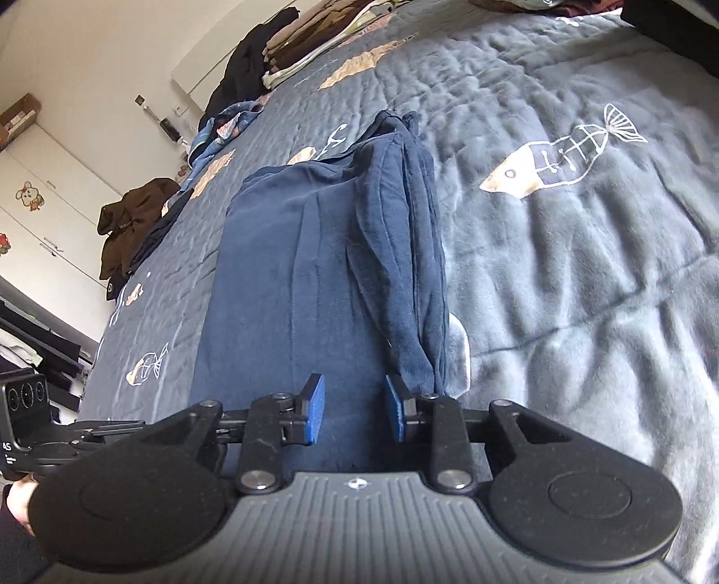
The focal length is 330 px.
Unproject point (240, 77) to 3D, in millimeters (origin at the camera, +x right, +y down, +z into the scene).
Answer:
(-488, -954, 1120)

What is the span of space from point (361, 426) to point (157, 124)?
2.417 metres

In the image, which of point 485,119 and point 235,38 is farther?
point 235,38

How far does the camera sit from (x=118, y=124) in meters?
1.661

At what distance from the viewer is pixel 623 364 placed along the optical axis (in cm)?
10.6

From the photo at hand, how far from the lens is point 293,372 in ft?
0.621

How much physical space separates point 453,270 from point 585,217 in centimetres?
8.8

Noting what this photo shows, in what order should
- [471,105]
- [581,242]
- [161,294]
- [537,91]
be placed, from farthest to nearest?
[161,294]
[471,105]
[537,91]
[581,242]

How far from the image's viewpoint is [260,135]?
734mm

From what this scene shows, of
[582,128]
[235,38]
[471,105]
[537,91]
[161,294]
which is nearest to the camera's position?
[582,128]

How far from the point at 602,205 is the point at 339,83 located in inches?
25.30

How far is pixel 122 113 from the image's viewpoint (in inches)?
63.23

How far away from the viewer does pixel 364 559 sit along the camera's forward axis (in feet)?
0.131

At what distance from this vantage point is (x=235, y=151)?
838 mm

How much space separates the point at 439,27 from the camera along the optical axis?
1.633ft

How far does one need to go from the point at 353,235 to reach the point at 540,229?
12.4 cm

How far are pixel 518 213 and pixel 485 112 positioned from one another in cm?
13.9

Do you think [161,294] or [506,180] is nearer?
[506,180]

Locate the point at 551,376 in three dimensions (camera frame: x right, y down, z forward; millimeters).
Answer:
(88, 33, 129)

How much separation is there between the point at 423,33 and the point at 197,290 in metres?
0.670

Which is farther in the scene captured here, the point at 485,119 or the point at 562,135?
the point at 485,119

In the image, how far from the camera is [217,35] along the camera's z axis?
4.128 ft

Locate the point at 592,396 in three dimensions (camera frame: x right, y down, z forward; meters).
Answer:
(0.097, 0.039, 0.108)
